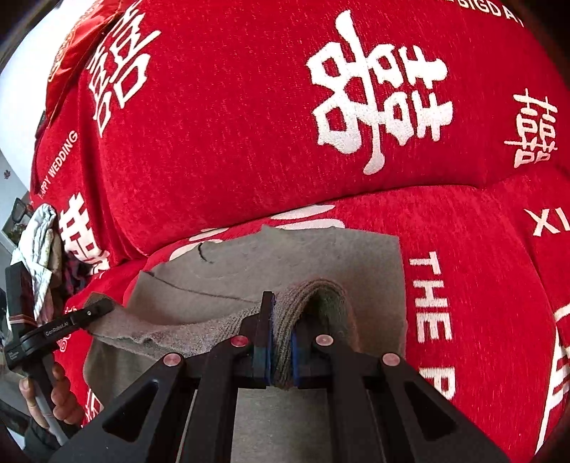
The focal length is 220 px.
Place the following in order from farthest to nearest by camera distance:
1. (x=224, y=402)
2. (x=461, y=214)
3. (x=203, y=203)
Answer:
(x=203, y=203), (x=461, y=214), (x=224, y=402)

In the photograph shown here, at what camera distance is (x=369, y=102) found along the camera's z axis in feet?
0.638

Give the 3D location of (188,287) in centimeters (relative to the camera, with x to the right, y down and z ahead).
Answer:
(-13.7, 6.6, 30.4)

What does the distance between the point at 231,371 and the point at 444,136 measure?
316 mm

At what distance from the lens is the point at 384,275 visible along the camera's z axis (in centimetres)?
19.0

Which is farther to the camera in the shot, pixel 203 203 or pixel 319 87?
pixel 203 203

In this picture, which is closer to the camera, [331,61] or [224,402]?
[224,402]

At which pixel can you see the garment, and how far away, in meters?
(302, 253), 0.261 meters

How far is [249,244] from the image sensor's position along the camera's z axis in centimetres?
31.8

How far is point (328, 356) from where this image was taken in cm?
7.0

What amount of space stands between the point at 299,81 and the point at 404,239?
21.8cm

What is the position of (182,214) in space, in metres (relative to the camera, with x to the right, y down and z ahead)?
(-0.169, -0.049, 0.352)

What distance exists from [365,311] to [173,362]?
0.521 ft

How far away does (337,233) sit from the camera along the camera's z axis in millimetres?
259

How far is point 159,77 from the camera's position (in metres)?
0.213

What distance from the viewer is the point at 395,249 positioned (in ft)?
0.669

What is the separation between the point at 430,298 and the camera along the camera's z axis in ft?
0.543

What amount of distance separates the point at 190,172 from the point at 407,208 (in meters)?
0.308
